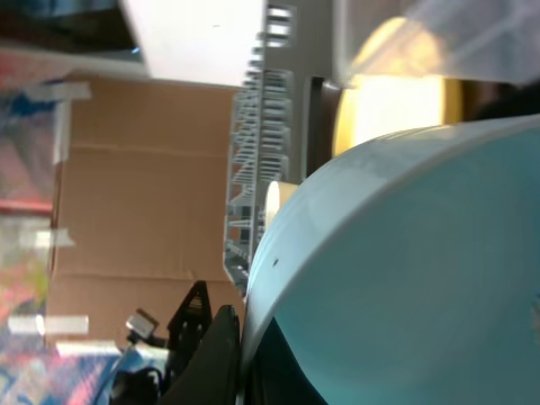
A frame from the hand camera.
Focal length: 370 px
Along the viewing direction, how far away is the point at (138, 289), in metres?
Estimated at 1.076 metres.
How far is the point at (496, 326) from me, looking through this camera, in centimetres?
Roughly 14.5 centimetres.
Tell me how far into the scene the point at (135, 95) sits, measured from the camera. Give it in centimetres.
Close to 106.4 centimetres.
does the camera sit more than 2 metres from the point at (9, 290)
nope
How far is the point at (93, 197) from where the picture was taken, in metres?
Looks like 1.052 metres.
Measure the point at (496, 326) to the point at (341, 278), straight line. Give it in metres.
It comes to 0.065 metres.
